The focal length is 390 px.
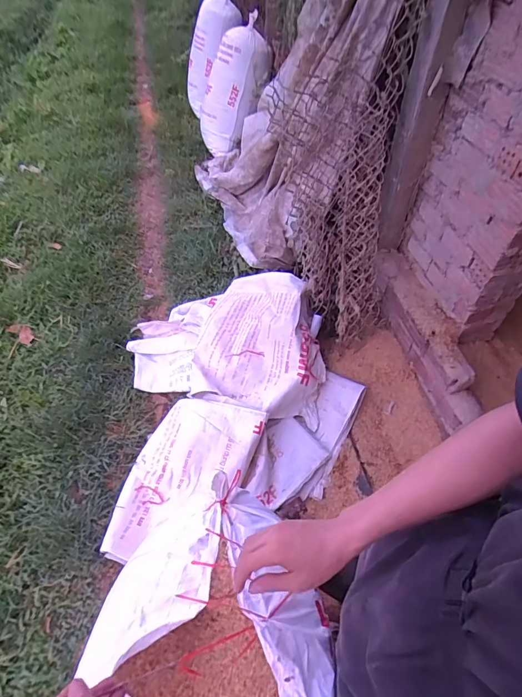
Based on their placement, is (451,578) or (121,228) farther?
(121,228)

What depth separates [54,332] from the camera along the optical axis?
1.907 metres

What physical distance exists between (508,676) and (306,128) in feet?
4.457

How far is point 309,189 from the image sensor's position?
1.406 m

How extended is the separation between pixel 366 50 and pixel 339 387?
3.777 feet

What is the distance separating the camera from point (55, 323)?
193.4 centimetres

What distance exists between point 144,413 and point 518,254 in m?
1.472

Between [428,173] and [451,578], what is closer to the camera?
[451,578]

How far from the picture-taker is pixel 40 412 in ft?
5.301

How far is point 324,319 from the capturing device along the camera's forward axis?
5.754ft

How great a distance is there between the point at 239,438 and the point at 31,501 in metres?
0.773

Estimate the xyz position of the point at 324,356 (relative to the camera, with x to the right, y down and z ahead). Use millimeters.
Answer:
(279, 33, 1737)

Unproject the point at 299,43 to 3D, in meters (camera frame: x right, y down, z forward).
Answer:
(0.195, -1.566, 2.016)

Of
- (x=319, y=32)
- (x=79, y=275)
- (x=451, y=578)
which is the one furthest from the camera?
(x=79, y=275)

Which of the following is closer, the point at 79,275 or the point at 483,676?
the point at 483,676

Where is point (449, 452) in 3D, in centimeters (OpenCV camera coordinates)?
(22.0, 12.1, 45.7)

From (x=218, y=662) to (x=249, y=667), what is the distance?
47 mm

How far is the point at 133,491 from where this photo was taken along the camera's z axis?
1415 mm

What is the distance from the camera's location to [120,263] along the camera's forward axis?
221.0 cm

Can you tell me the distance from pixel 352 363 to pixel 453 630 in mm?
1365

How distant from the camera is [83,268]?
211.4 centimetres

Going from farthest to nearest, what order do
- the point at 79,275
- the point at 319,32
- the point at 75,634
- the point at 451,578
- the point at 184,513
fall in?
the point at 79,275, the point at 319,32, the point at 75,634, the point at 184,513, the point at 451,578

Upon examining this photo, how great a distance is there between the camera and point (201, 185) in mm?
2548
